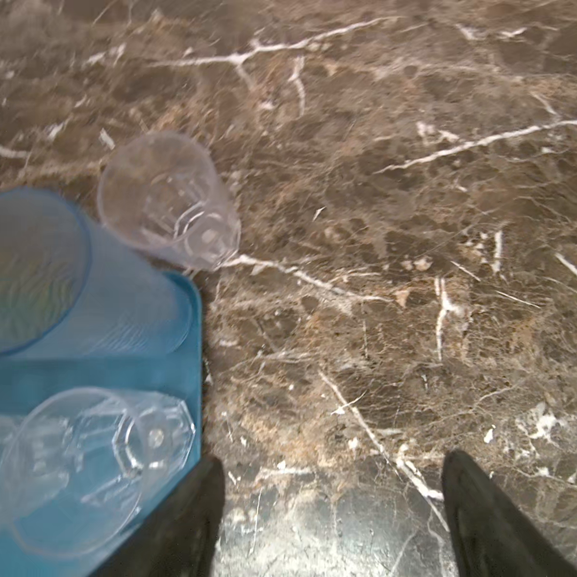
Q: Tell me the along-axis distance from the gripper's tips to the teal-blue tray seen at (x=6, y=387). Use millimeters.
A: Estimated 157mm.
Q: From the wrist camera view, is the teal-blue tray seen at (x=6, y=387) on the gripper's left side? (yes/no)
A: Yes
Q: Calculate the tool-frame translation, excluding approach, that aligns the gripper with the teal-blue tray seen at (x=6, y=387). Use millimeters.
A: Move the gripper 286mm to the left and 114mm down.
